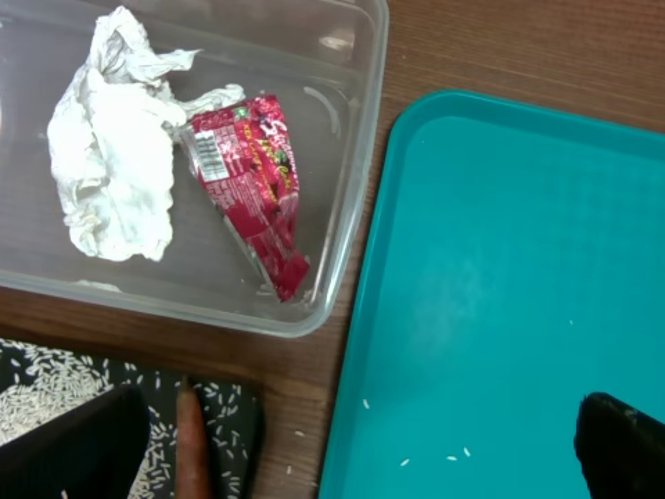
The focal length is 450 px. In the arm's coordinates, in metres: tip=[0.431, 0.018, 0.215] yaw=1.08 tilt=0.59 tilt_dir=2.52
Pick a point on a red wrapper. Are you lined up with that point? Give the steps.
Red wrapper: pixel (234, 137)
Going straight down, the gripper lands at: (335, 339)
Error right in the picture ~ -0.069 m
Error up in the picture ~ 0.131 m
Picture right, in the arm's axes = (cos(yaw), sin(yaw)) = (cos(1.08), sin(1.08)) = (0.471, 0.882)
Picture up, in the arm's axes = (-sin(yaw), cos(yaw)) = (-0.882, 0.471)
Move = error right * picture right + error up * picture up = -0.069 * (0.471, 0.882) + 0.131 * (-0.882, 0.471) = (-0.148, 0.001) m
New position = tip + move = (0.431, 0.018) + (-0.148, 0.001) = (0.283, 0.019) m
Distance to move = sqrt((-0.148)**2 + 0.001**2) = 0.148 m
Lined up (within 0.02 m)? 0.148 >= 0.02, so no
